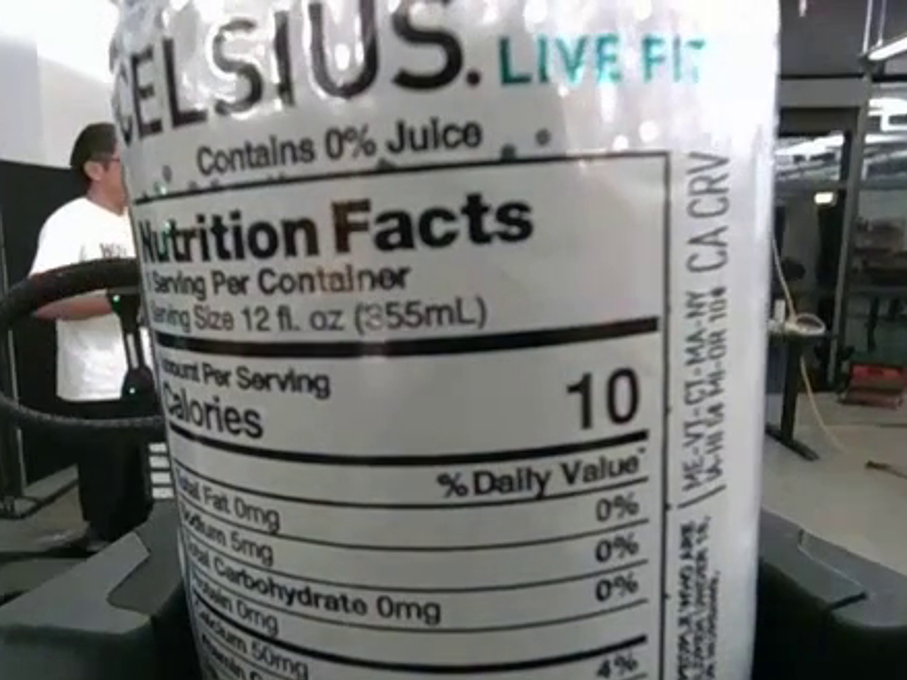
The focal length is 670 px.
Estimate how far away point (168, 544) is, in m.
0.071
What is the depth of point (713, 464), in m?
0.053
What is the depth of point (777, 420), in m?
4.323
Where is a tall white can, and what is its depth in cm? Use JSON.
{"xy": [449, 178], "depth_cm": 4.5}
